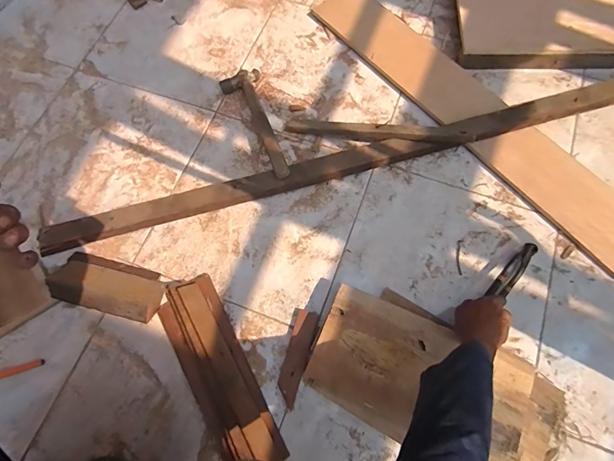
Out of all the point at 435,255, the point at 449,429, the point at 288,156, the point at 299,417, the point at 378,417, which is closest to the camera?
the point at 449,429

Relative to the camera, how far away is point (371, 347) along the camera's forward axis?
24.72 inches

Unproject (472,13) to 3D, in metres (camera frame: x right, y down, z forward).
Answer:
(0.401, -0.527, 0.882)

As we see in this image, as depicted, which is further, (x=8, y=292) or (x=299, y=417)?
(x=299, y=417)

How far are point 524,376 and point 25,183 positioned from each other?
1.085 metres

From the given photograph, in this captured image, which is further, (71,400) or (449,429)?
(71,400)

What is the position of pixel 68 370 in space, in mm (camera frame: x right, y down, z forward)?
(-450, 264, 688)

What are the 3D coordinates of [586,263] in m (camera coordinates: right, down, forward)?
(0.559, 0.066, 0.725)

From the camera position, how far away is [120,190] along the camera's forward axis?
0.814 meters

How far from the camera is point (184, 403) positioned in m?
0.662

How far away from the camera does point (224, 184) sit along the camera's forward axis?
0.764 metres

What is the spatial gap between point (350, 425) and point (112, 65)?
100.6cm

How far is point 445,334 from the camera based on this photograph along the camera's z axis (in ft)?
2.072

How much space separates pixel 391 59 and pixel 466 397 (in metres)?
0.763

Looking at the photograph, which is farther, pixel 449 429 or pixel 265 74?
pixel 265 74

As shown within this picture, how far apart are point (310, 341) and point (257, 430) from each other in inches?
6.78

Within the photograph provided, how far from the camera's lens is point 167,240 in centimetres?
77.2

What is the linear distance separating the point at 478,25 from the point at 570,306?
66.4 cm

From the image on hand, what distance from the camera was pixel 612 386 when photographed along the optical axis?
63.9cm

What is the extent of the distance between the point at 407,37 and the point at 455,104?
0.220 metres

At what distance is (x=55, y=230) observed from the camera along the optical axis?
760 millimetres

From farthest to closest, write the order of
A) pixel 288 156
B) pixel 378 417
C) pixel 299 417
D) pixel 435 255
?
pixel 288 156 > pixel 435 255 > pixel 299 417 > pixel 378 417

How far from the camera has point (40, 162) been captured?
851 millimetres
